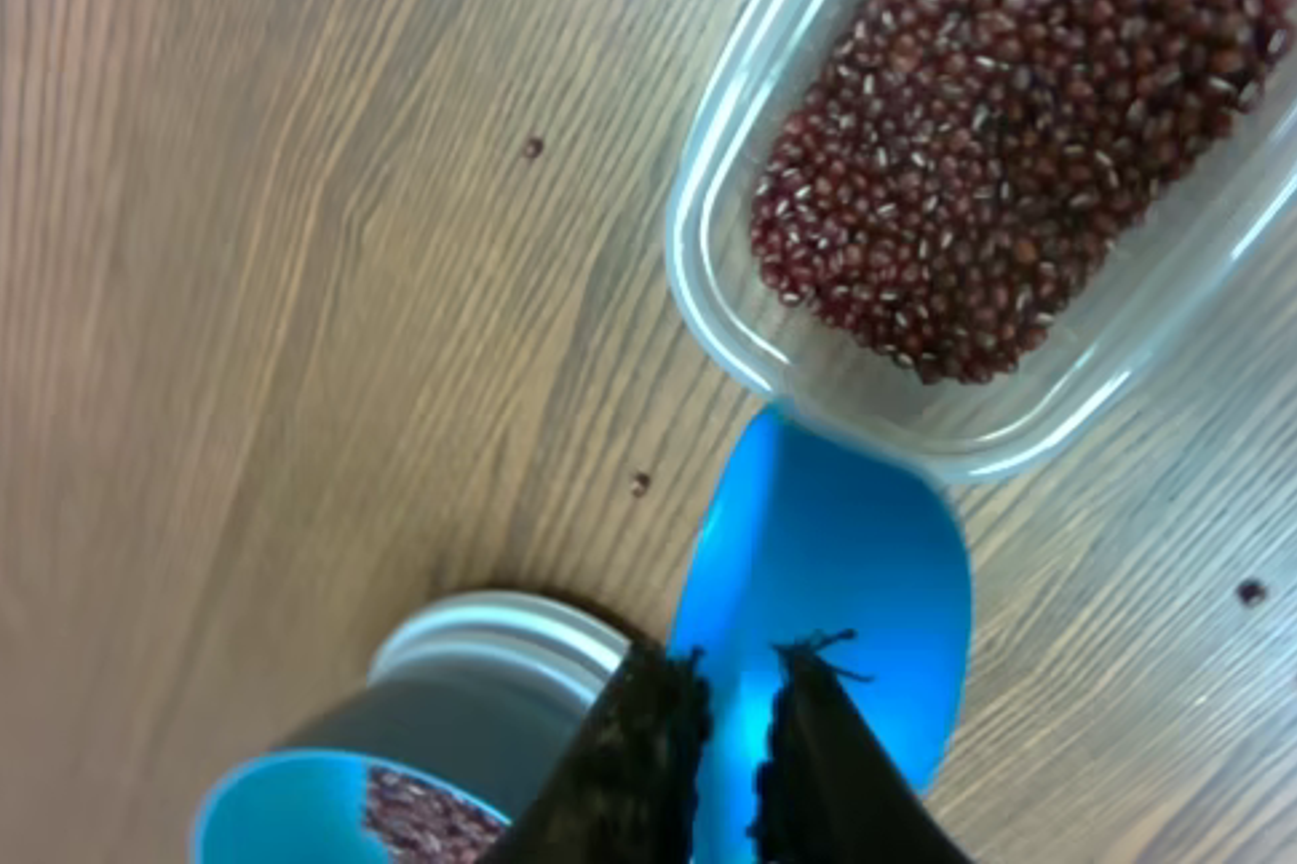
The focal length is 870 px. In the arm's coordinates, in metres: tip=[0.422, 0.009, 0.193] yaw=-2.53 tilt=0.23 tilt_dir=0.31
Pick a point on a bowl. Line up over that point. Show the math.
Bowl: pixel (969, 432)
Where the gripper would land: (878, 299)
Offset right in the image ≈ 0.027 m
Offset up in the image ≈ -0.024 m
Image right, in the arm's axes = (cos(yaw), sin(yaw)) = (cos(-2.53), sin(-2.53)) = (-0.819, -0.574)
Image up, in the arm's axes = (-sin(yaw), cos(yaw)) = (0.574, -0.819)
Move = offset right · image right + offset up · image up = 0.027 · (-0.819, -0.574) + (-0.024) · (0.574, -0.819) = (-0.036, 0.004) m
New position = tip + move = (0.422, 0.009) + (-0.036, 0.004) = (0.386, 0.013) m
Length of the move = √((-0.036)² + 0.004²) = 0.036 m
Already lined up (within 0.02 m)? 0.036 ≥ 0.02, so no
